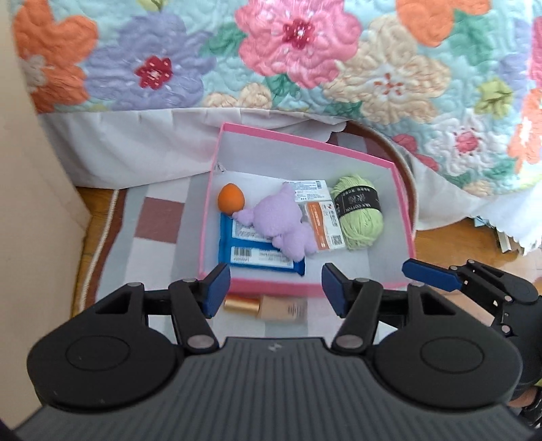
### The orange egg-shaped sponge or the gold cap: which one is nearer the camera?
the gold cap

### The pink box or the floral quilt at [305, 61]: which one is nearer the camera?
the floral quilt

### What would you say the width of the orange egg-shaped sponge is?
roughly 1.6 inches

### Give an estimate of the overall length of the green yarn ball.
roughly 4.6 inches

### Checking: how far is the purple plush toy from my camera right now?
roughly 13.4 inches

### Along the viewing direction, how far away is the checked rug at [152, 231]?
roughly 13.2 inches

